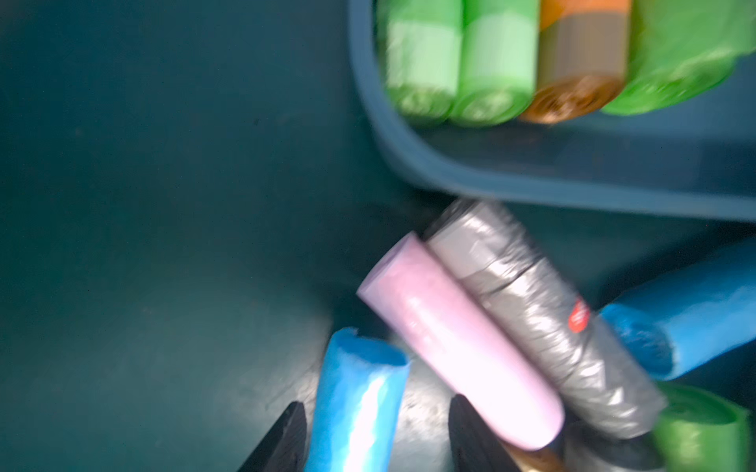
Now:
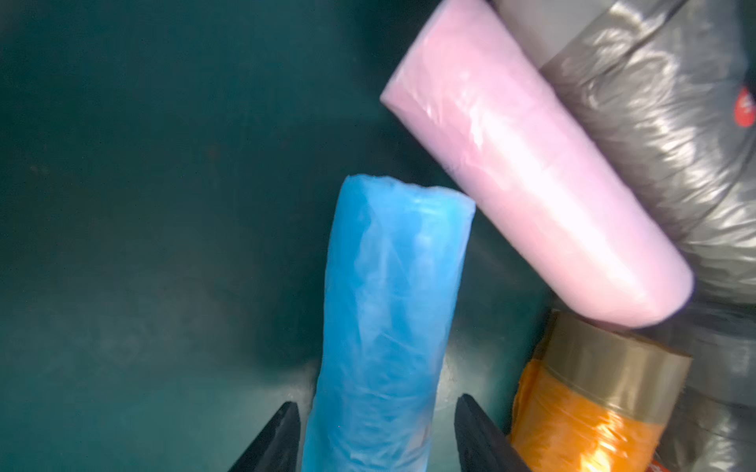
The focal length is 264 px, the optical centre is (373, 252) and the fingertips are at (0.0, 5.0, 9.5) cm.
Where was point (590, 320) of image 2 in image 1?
[504, 442]
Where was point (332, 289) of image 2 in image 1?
[319, 411]
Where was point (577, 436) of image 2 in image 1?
out of view
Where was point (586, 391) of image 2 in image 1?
out of view
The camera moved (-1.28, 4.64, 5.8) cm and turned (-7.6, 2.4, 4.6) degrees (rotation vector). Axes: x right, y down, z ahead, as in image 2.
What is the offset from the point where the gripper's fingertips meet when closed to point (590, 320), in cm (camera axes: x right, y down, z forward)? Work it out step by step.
Match in image 1: (504, 442)
Lens distortion: small
Corrected for the turn = (504, 442) rotated by (7.6, -2.4, -4.6) degrees = (493, 381)
Shift in x = 493 − 590 = -97 px
Pixels from centre = 493 − 373 = 120 px
Depth = (focal length × move right − pixels from centre × move ahead) ÷ shift = (264 × (-1.28) − 120 × 5.8) ÷ (-97) = (-337.92 − 696) ÷ (-97) = -1033.92 ÷ (-97) = 10.7 cm
Right of the camera ≈ 8.9 cm
Down from the camera ≈ 2.5 cm
Offset = (right, down, depth) − fingertips = (8.9, 2.5, 10.7) − (0.0, 5.0, 9.5) = (8.9, -2.5, 1.2) cm
Would the fingertips close on that exact spot? no
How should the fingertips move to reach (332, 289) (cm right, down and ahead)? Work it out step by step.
Match in image 1: (319, 411)
Lens distortion: small, but non-square pixels can throw off triangulation
Depth ≈ 8.5 cm
Right of the camera = (x − centre x) × depth ÷ focal length = (332 − 373) × 8.5 ÷ 264 = -1.3 cm
Down from the camera = (y − centre y) × depth ÷ focal length = (289 − 252) × 8.5 ÷ 264 = 1.2 cm
Offset = (right, down, depth) − fingertips = (-1.3, 1.2, 8.5) − (0.0, 5.0, 9.5) = (-1.3, -3.8, -1.0) cm
Would the fingertips close on that exact spot? no
